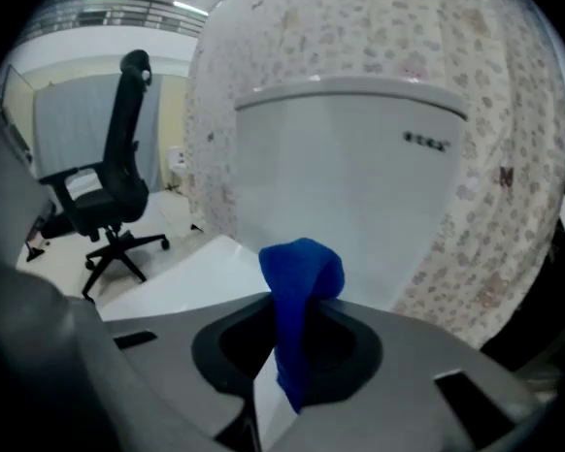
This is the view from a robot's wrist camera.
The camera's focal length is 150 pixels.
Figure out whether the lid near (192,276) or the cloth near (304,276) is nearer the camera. the cloth
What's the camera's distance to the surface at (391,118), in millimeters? 104 mm
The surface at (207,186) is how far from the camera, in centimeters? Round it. 87 cm
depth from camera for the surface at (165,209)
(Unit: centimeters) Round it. 136 cm
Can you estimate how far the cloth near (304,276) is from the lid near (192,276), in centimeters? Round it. 22 cm
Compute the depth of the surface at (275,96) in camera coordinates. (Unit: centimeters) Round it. 16 cm
